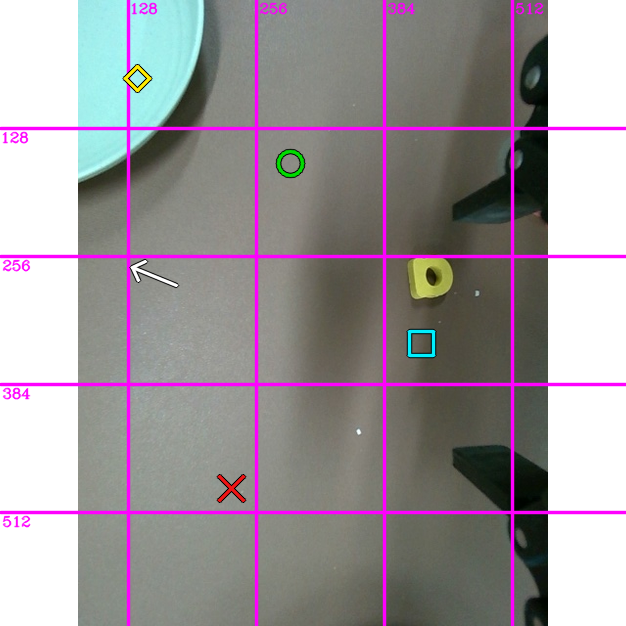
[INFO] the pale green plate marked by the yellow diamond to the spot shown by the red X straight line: 22.4 cm
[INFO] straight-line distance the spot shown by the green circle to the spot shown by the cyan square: 13.1 cm
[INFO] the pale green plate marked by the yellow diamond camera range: 19.9 cm
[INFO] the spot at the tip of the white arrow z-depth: 20.0 cm
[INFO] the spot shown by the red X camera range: 20.3 cm
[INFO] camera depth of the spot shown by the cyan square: 22.7 cm
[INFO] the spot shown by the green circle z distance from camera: 21.9 cm
